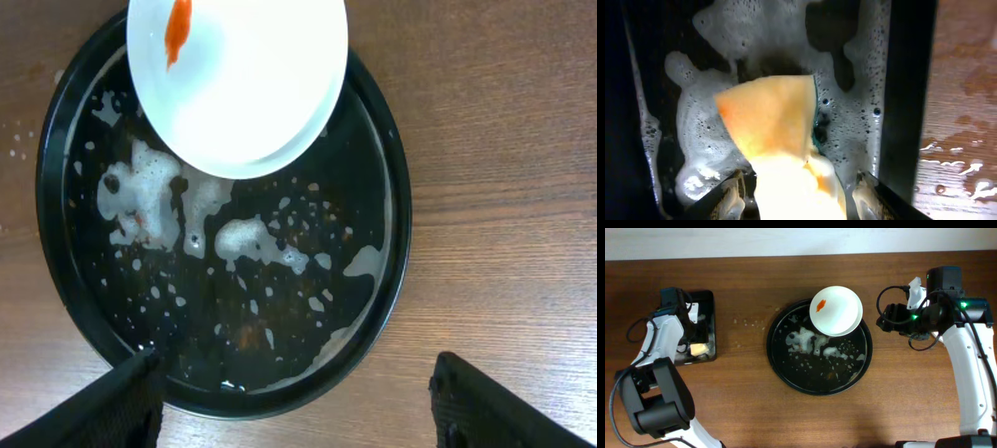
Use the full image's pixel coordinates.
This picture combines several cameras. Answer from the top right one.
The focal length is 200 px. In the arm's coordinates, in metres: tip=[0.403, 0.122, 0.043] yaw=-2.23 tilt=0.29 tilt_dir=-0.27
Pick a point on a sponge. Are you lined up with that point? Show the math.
Sponge: pixel (770, 116)
Spot straight below the gripper: (800, 179)
Offset right in the picture ≈ -0.014 m
Offset up in the picture ≈ 0.031 m
Picture right, in the arm's axes = (cos(yaw), sin(yaw)) = (cos(-2.23), sin(-2.23)) = (-0.612, -0.790)
Picture up, in the arm's axes = (-sin(yaw), cos(yaw)) = (0.790, -0.612)
Move = offset right · picture right + offset up · picture up = -0.014 · (-0.612, -0.790) + 0.031 · (0.790, -0.612) = (0.033, -0.008) m
Goal = tip + move = (0.403, 0.122) + (0.033, -0.008) = (0.436, 0.114) m
Distance to move = √(0.033² + (-0.008)²) = 0.034 m
Lined up (within 0.02 m)? 0.034 ≥ 0.02, so no
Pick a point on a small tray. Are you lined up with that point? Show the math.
Small tray: pixel (904, 92)
Spot straight below the gripper: (800, 179)
Offset right in the picture ≈ 0.061 m
Offset up in the picture ≈ 0.040 m
Picture right, in the arm's axes = (cos(yaw), sin(yaw)) = (cos(-2.23), sin(-2.23)) = (-0.612, -0.790)
Picture up, in the arm's axes = (-sin(yaw), cos(yaw)) = (0.790, -0.612)
Move = offset right · picture right + offset up · picture up = 0.061 · (-0.612, -0.790) + 0.040 · (0.790, -0.612) = (-0.006, -0.073) m
Goal = tip + move = (0.403, 0.122) + (-0.006, -0.073) = (0.397, 0.049) m
Distance to move = √((-0.006)² + (-0.073)²) = 0.073 m
Lined up (within 0.02 m)? 0.073 ≥ 0.02, so no
